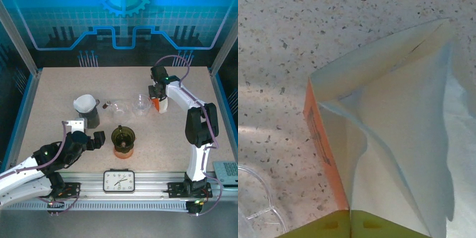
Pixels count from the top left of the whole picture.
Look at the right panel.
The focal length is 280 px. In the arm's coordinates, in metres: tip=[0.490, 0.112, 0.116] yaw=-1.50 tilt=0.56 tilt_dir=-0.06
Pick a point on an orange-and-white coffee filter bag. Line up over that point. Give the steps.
Orange-and-white coffee filter bag: pixel (334, 153)
Where the gripper would land: (339, 187)
Offset right in the picture ≈ -0.002 m
Offset up in the picture ≈ 0.022 m
Picture right, in the arm's axes = (cos(yaw), sin(yaw)) = (cos(-1.50), sin(-1.50)) = (0.071, -0.997)
Picture up, in the arm's axes = (-sin(yaw), cos(yaw)) = (0.997, 0.071)
Move = offset right × picture right + offset up × picture up = -0.002 × (0.071, -0.997) + 0.022 × (0.997, 0.071) = (0.022, 0.004) m
Target = tip + move = (0.490, 0.112) + (0.022, 0.004) = (0.512, 0.116) m
Length of the move = √(0.022² + 0.004²) = 0.022 m
Lined up before moving (within 0.02 m)? 0.022 ≥ 0.02, so no
